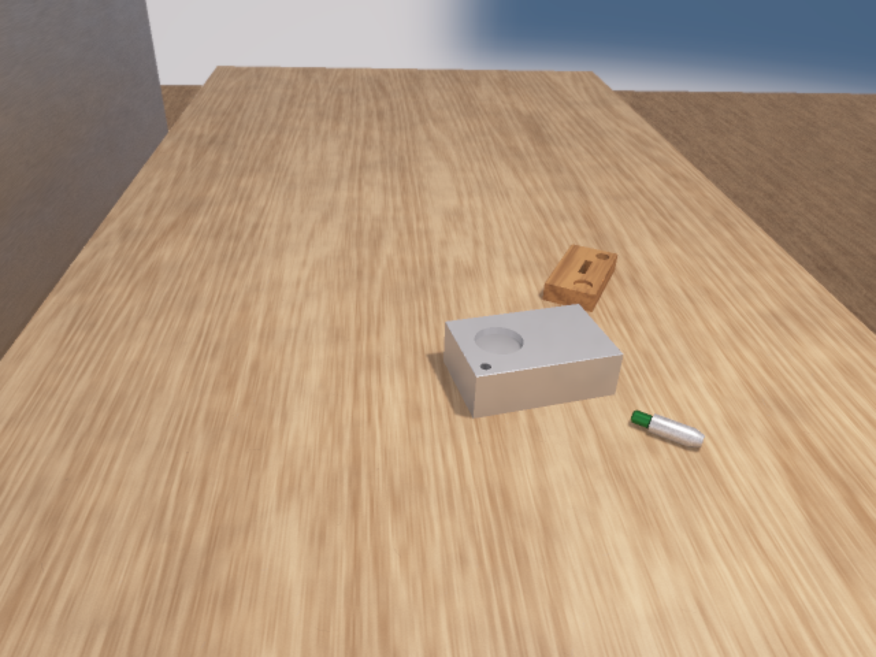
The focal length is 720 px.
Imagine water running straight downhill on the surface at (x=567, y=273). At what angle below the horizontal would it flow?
0 deg
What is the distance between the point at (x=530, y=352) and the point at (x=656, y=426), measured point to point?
0.10 metres
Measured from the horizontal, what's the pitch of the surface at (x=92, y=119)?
90 deg
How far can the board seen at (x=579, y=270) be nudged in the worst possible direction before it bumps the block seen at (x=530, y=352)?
0.05 metres
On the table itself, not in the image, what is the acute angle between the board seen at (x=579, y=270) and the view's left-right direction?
66 deg
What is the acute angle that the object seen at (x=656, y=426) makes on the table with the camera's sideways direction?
32 deg
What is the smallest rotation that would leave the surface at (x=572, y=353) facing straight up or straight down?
1 deg
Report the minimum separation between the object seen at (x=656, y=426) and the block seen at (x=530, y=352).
0.03 metres
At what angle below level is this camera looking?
33 deg
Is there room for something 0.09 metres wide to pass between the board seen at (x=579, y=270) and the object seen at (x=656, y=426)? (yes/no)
Yes
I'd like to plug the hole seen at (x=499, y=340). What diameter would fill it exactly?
0.04 metres
